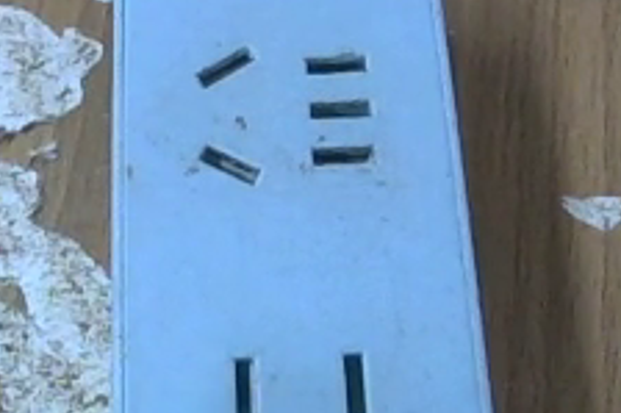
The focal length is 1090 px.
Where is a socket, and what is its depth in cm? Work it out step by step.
Position in the image: (298, 364)
Endpoints: (115, 232), (469, 232)
Apparent size = 469 - 115 = 354 px
Actual size ~ 4.3 cm
Depth = focal length * actual size / apparent size = 1090 * 4.3 / 354 = 13.2 cm
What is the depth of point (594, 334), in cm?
15.1
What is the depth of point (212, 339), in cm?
12.8
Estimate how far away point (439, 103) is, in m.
0.14
